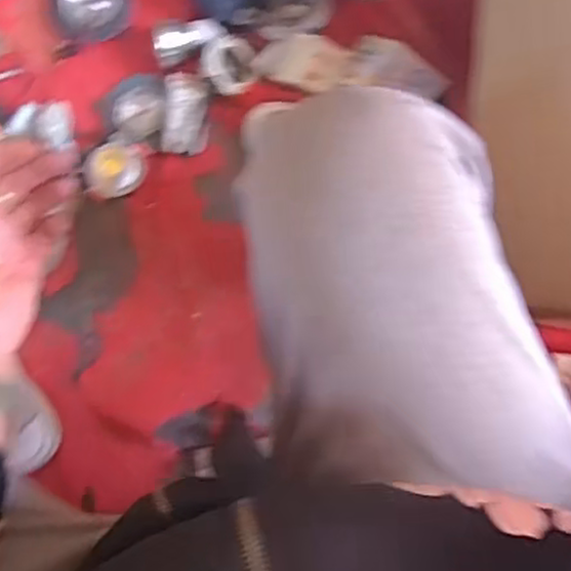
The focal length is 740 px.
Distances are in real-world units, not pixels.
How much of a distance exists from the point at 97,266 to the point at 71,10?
0.291 m

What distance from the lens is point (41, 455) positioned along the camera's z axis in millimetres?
789

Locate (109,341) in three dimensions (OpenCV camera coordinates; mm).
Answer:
(-196, 62, 821)

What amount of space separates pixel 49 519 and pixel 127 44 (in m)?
0.572

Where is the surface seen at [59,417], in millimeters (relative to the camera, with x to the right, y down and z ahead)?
(-247, 143, 809)

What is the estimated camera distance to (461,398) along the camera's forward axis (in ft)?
1.172

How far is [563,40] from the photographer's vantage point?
57.3cm

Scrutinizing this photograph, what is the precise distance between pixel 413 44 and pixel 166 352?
426 mm

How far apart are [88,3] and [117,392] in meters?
0.436

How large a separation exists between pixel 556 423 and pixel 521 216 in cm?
23.1

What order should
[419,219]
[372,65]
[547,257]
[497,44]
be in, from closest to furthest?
1. [419,219]
2. [547,257]
3. [497,44]
4. [372,65]

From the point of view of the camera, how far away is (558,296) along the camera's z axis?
1.796 feet

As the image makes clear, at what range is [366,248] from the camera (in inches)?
13.80

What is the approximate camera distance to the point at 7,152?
392 millimetres

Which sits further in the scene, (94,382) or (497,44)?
(94,382)

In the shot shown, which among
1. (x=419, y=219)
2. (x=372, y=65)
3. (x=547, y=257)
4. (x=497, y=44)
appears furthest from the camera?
(x=372, y=65)

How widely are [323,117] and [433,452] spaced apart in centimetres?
16.5

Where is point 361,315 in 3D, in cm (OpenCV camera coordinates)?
(3.5, 1.3, 35.6)

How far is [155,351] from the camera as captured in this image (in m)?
0.818

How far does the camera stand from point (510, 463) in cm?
36.5

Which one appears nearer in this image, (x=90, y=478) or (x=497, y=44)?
(x=497, y=44)

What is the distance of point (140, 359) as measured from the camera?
0.819 metres
